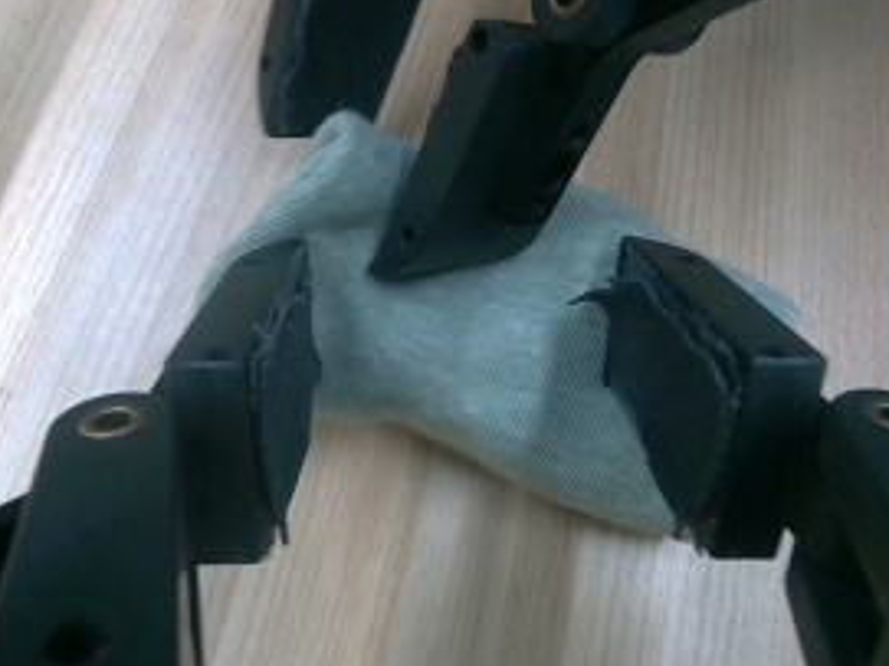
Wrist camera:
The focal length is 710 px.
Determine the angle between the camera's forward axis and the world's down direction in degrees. 17
